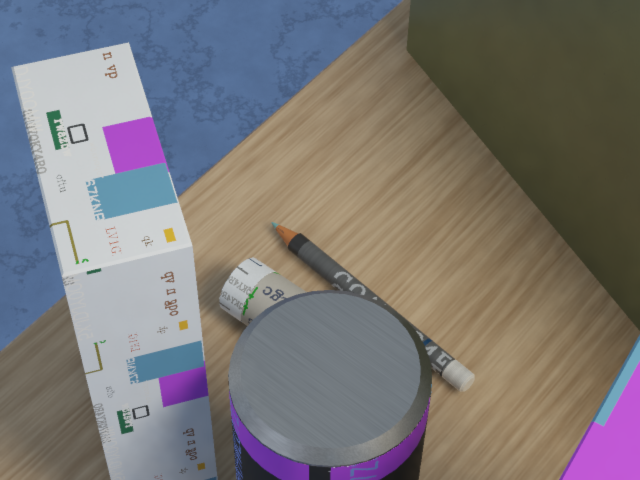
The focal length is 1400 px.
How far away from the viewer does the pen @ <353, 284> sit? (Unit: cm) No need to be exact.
61 cm

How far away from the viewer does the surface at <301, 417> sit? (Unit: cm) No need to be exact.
44 cm

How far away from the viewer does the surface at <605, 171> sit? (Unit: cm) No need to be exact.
58 cm

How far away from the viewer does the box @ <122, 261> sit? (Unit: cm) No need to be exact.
41 cm

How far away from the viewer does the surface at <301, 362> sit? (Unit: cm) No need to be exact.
45 cm

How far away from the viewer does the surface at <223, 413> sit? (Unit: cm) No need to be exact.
58 cm

